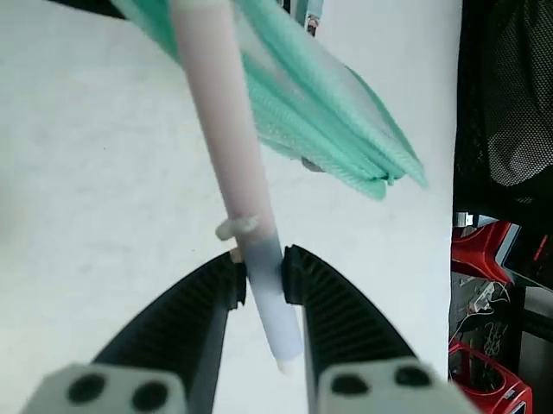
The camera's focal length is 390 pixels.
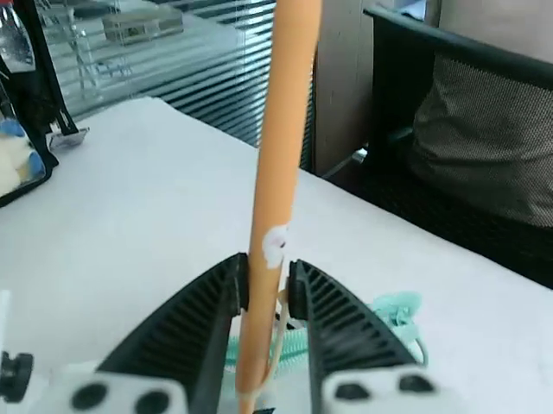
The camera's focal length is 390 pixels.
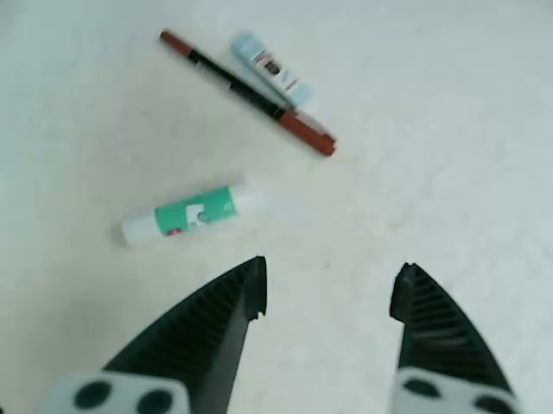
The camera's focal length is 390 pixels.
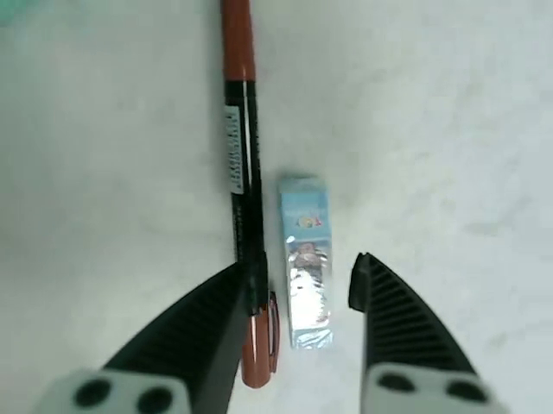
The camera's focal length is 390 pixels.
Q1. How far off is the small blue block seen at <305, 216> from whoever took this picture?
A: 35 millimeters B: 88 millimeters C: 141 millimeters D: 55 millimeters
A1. C

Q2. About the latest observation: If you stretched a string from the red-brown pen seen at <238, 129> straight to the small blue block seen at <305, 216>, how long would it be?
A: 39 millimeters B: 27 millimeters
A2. A

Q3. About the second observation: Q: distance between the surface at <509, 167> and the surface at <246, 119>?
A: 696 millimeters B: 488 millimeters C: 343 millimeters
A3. A

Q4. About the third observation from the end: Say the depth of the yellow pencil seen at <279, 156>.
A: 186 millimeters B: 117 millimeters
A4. B

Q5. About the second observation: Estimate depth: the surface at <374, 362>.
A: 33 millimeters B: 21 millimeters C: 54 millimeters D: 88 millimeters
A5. D

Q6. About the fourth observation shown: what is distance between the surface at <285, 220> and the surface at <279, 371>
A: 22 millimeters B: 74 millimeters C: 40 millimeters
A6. B

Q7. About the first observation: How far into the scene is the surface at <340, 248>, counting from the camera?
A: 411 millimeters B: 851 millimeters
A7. A

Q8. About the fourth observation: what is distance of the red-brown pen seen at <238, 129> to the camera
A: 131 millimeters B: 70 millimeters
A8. A

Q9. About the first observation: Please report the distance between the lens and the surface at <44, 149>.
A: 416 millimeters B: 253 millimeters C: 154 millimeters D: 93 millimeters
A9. B

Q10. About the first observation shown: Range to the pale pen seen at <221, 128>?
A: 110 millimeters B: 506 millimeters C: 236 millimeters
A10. A

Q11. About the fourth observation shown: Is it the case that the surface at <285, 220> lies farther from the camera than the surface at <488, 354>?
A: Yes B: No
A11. B

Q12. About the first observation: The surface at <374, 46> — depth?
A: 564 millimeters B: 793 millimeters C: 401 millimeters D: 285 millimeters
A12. C

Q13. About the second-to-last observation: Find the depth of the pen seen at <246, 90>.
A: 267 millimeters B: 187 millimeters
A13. A

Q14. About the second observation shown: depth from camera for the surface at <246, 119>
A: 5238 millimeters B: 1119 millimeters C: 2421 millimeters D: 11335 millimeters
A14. B

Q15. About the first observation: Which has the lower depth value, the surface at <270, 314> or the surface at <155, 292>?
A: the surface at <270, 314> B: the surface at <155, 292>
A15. A

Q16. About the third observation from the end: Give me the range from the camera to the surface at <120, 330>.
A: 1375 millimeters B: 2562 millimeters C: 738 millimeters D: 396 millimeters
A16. D

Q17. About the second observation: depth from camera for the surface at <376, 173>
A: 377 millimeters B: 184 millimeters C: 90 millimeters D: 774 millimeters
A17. D

